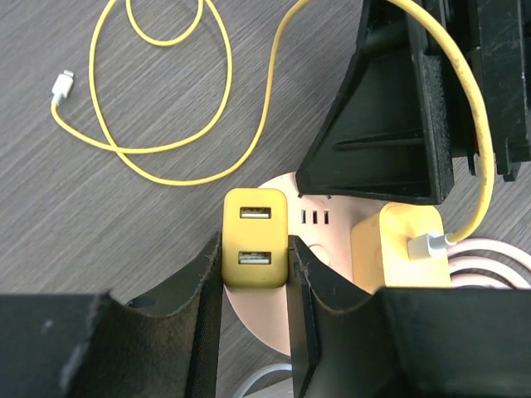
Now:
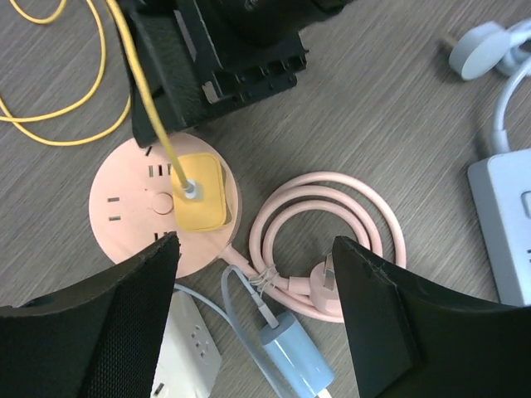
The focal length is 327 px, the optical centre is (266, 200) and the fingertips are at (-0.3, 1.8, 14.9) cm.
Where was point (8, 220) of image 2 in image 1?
[97, 269]
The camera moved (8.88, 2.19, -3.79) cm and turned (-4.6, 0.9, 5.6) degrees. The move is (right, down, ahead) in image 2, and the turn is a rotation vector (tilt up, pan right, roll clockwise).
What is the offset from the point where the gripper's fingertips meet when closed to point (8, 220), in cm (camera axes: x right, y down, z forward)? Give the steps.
Match in image 1: (97, 269)
Lens distortion: small
Without the rotation = (97, 269) rotated by (4.6, -0.9, -5.6) degrees = (99, 259)
Disparity in x = 99 − 8 = 91 px
Pixels from centre = 99 − 266 = -167 px
Depth = (focal length × move right − pixels from centre × move ahead) / disparity = (327 × 8.88 − (-167) × (-3.79)) / 91 = (2903.76 − 632.93) / 91 = 2270.83 / 91 = 25.0 cm
Right of the camera ≈ -20.0 cm
Down from the camera ≈ 1.6 cm
Offset = (right, down, depth) − fingertips = (-20.0, 1.6, 25.0) − (-0.3, 1.8, 14.9) = (-19.7, -0.2, 10.1) cm
Between the fingers? no
